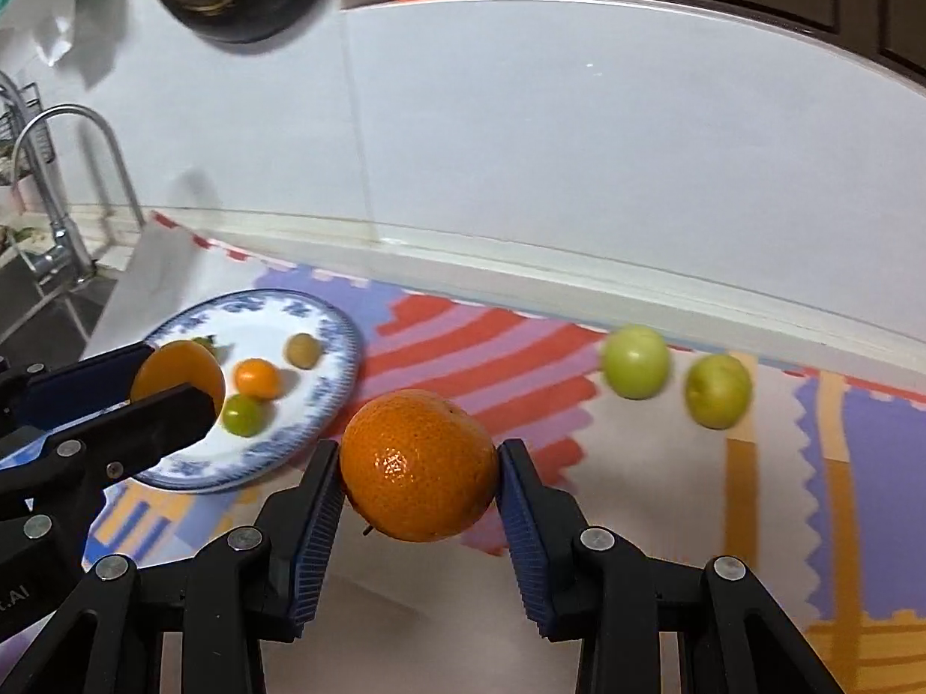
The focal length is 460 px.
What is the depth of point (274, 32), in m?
0.307
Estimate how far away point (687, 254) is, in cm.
28.7
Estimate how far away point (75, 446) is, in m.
0.087
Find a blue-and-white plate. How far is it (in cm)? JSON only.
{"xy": [248, 324], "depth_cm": 39.0}
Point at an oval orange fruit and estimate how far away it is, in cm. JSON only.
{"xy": [419, 462], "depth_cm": 10.1}
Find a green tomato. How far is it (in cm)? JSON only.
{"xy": [636, 357], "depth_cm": 27.6}
